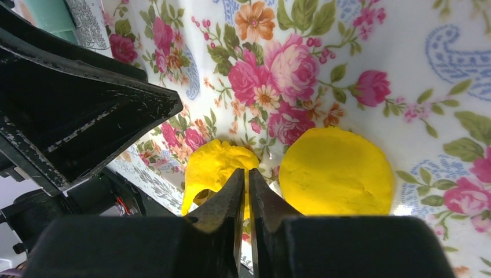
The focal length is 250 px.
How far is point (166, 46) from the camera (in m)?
0.18
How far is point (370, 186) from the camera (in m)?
0.12
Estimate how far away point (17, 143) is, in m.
0.11
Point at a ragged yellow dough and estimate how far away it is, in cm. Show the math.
Location: (336, 176)
Edges: (279, 170), (391, 170)
Size in the image = 391 - 279 = 112 px
Real size ≈ 6.0 cm
Depth = focal length × real size / size in the image = 250 × 6.0 / 112 = 13.4 cm
